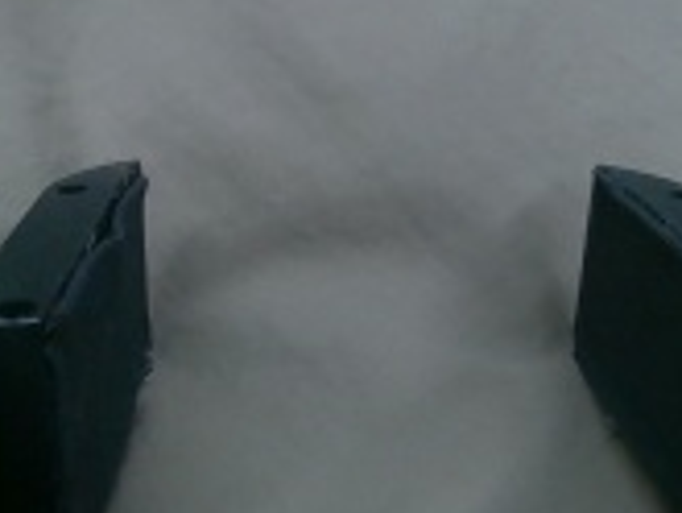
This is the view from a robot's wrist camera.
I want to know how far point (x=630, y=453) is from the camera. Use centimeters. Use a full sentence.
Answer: The distance between the lens and point (x=630, y=453) is 8.9 centimeters.
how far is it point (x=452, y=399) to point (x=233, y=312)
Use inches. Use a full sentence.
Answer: The actual distance between point (x=452, y=399) and point (x=233, y=312) is close to 0.9 inches.
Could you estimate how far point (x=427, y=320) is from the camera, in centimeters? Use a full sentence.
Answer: The distance from the camera to point (x=427, y=320) is 9.5 centimeters.
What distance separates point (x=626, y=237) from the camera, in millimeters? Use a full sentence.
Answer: Point (x=626, y=237) has a depth from the camera of 83 millimeters.
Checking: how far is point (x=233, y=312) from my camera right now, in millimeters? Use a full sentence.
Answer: The estimated depth of point (x=233, y=312) from the camera is 94 millimeters.
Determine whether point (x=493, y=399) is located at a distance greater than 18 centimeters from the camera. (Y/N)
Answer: N
